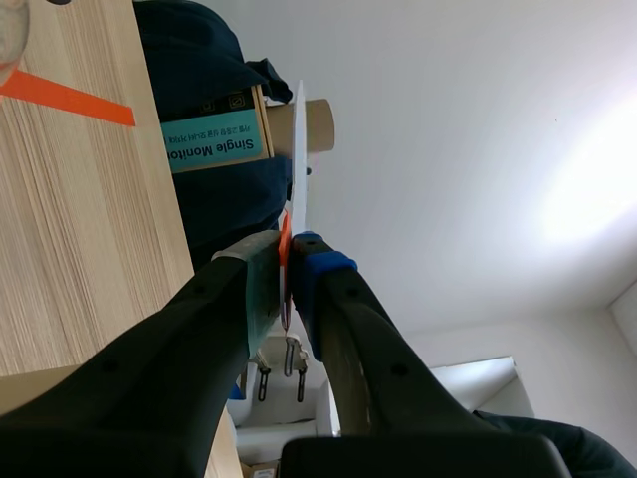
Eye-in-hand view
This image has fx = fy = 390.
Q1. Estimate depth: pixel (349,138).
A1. 1137 mm

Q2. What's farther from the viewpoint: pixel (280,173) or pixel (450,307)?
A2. Pixel (450,307)

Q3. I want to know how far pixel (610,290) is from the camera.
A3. 2089 mm

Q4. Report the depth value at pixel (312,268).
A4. 103 mm

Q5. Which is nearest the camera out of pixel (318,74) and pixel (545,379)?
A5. Pixel (318,74)

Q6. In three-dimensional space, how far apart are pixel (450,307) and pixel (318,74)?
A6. 1549 mm

